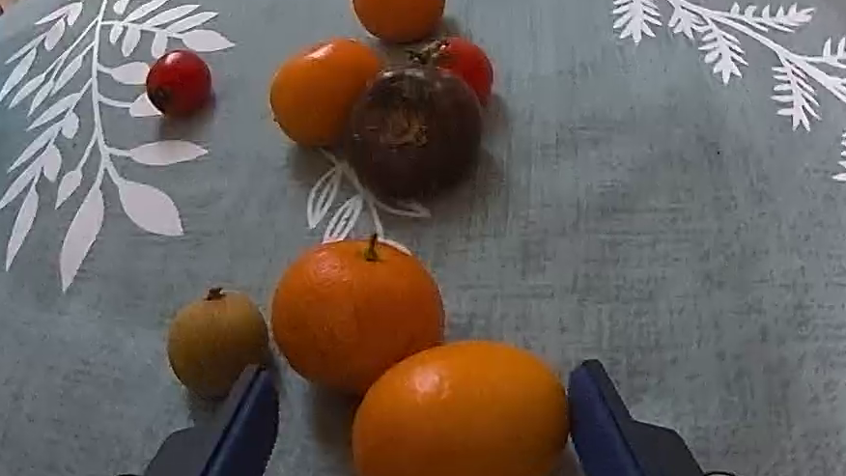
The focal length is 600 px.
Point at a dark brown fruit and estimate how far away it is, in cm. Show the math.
Pixel: (414, 130)
Edge pixels: (346, 131), (480, 131)
Span in pixels = 480 - 346 = 134 px
Actual span: about 4.1 cm
Distance = focal length * actual span / span in pixels = 600 * 4.1 / 134 = 18.4 cm
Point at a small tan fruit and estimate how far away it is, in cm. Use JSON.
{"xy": [221, 331], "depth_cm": 14.2}
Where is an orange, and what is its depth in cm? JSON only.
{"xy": [463, 431], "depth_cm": 10.3}
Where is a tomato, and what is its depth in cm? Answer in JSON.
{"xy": [178, 82], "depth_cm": 23.3}
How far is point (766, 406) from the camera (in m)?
0.120
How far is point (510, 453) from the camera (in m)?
0.103
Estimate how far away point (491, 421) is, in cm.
10.4
